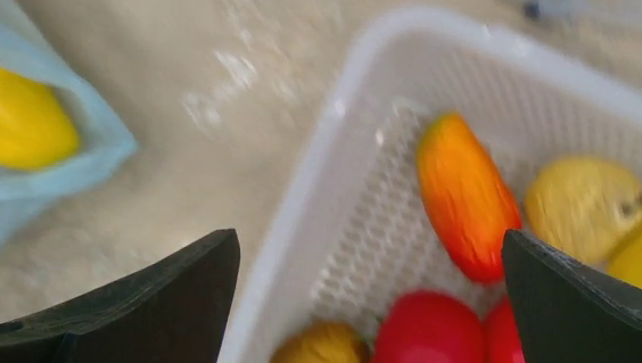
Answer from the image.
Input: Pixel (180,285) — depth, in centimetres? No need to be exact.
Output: 11 centimetres
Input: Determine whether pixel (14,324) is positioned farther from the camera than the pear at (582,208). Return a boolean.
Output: false
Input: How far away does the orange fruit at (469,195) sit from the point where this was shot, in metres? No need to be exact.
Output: 0.30 metres
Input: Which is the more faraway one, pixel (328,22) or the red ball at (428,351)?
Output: pixel (328,22)
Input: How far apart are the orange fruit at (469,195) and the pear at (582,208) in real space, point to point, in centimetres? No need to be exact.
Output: 7 centimetres
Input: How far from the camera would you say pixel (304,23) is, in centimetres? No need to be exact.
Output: 34 centimetres
